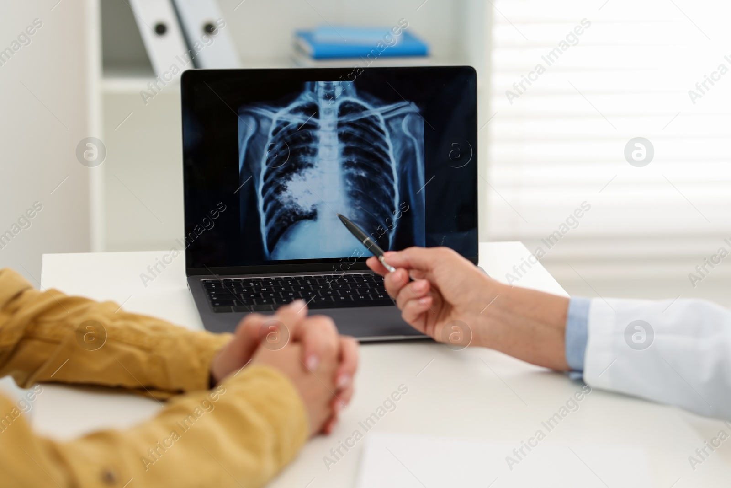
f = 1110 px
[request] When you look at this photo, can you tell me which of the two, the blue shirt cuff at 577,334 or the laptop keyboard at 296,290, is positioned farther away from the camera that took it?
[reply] The farther one is the laptop keyboard.
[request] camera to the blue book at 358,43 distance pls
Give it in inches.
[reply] 66.8in from the camera.
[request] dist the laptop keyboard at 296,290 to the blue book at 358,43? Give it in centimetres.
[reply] Straight line: 66.2cm.
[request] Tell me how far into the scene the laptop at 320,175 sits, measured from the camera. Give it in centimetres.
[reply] That's 120.4cm.
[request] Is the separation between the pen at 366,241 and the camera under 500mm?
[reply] nope
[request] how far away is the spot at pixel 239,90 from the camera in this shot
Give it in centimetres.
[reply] It's about 118.6cm away.
